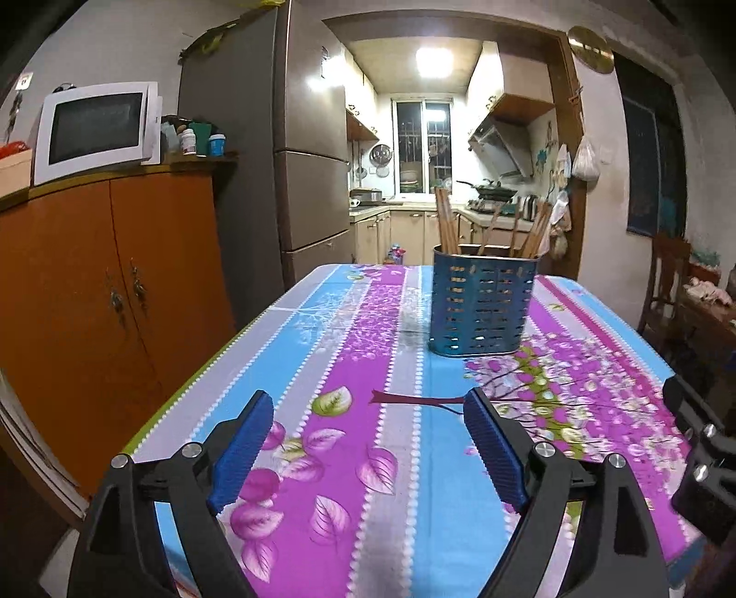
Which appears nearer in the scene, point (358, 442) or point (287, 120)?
point (358, 442)

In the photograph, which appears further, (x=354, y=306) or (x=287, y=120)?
(x=287, y=120)

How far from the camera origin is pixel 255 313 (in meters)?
1.059

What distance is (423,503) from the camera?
0.615 ft

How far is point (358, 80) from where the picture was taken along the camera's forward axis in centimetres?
208.8

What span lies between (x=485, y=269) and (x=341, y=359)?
22.4 centimetres

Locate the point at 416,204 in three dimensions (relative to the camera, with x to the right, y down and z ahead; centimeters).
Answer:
(60.0, -131.8, 322.4)

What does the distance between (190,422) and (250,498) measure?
0.133m

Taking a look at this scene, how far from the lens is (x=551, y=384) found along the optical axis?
0.304 metres

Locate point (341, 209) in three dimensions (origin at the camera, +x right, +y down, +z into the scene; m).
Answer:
(-0.122, -0.487, 1.266)

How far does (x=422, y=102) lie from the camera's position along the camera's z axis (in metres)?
2.891

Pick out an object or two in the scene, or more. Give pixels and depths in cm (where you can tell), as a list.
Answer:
- tall grey fridge (294, 152): 83.5 cm
- orange wooden cabinet (106, 285)
- blue perforated holder (481, 305): 34.5 cm
- barred window (423, 137)
- glossy cloth (368, 349): 40.9 cm
- white microwave (96, 129)

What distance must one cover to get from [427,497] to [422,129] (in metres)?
3.927

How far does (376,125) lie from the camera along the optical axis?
2887 mm

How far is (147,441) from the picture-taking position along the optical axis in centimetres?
22.6

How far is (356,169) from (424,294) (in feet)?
10.695

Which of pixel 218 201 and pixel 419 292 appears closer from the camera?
pixel 419 292

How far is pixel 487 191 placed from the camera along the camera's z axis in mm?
2085
